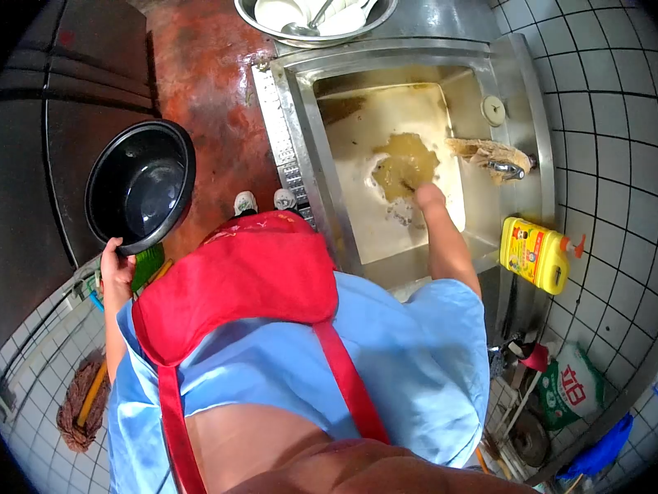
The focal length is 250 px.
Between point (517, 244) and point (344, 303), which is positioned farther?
point (517, 244)

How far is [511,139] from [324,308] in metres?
0.633

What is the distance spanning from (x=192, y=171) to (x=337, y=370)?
0.460 meters

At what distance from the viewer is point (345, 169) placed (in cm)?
65.5

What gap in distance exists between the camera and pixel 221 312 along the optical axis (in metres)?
0.173

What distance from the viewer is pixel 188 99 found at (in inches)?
36.78

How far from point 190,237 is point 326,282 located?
119.2 centimetres

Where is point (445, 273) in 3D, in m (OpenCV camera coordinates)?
(0.194, 0.045, 0.390)

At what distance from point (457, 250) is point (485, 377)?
0.243 meters

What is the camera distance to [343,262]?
0.555 meters

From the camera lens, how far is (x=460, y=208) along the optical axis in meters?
0.727

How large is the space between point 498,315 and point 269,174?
1.132 m

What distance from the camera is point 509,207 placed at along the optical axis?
0.550 m

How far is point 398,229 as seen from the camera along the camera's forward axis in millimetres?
734

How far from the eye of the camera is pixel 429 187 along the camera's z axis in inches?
20.63

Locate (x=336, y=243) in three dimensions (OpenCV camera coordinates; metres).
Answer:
(0.015, -0.008, 0.537)

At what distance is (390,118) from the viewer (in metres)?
0.620

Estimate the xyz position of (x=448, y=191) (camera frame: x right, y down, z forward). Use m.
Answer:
(0.371, -0.173, 0.709)

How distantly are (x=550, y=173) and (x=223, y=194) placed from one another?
128.7 cm
